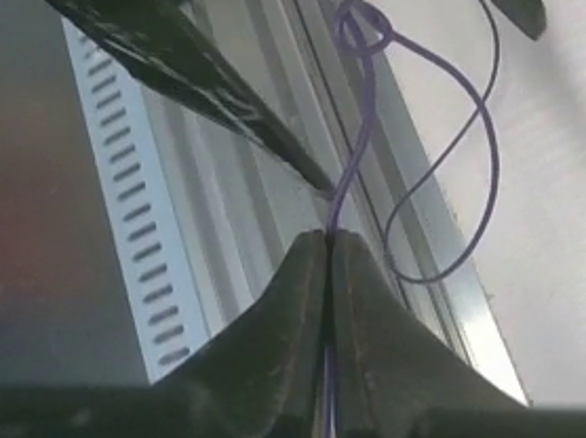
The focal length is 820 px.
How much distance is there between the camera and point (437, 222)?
13.90 inches

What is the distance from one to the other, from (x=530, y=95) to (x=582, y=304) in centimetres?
9.0

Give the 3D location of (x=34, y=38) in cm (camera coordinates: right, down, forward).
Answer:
(-14.9, -10.5, 47.7)

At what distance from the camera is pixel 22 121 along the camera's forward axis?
46.9 centimetres

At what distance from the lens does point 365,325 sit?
0.10 meters

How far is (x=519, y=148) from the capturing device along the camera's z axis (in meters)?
0.34

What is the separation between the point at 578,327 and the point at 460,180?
0.08m

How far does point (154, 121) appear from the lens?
0.43 metres

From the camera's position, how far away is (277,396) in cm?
7.7

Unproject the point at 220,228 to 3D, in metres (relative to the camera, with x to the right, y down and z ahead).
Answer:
(-0.034, 0.004, 0.399)

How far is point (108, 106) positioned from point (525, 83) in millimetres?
221

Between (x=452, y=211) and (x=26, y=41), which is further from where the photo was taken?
(x=26, y=41)

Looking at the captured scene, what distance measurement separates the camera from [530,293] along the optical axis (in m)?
0.33

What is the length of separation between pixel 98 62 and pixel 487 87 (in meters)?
0.22

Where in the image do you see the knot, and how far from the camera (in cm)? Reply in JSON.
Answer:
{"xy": [367, 28], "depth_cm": 38.4}

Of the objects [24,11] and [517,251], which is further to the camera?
[24,11]

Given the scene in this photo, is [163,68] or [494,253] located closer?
[163,68]

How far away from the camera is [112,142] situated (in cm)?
43.8
